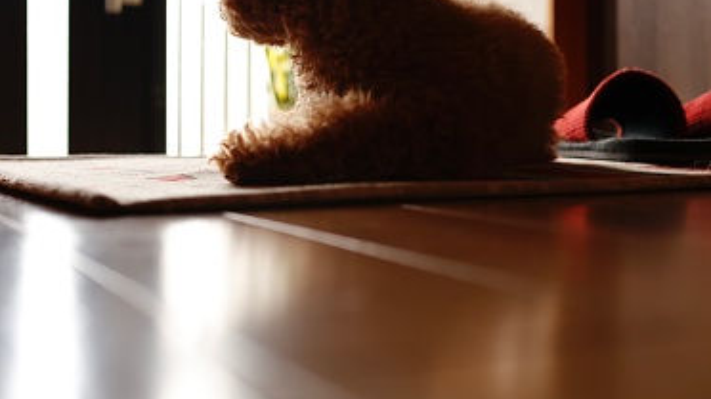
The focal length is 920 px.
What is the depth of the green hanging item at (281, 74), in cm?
264.6
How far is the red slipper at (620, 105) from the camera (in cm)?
143.8
